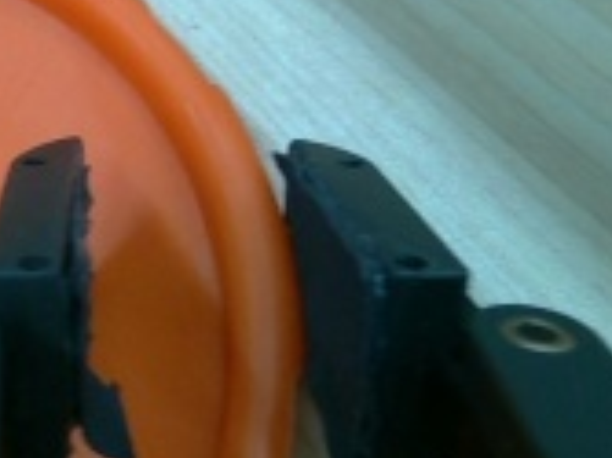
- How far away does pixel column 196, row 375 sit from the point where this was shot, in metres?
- That's 0.093 m.
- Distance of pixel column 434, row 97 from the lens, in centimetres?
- Pixel column 434, row 97 sits about 12.7 cm away.
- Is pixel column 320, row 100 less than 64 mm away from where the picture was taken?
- No.
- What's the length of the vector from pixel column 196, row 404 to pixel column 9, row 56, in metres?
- That's roughly 0.058 m.
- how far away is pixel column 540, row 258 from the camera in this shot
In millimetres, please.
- Pixel column 540, row 258 sits about 119 mm away.
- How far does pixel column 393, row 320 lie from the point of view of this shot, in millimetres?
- 74 mm from the camera.
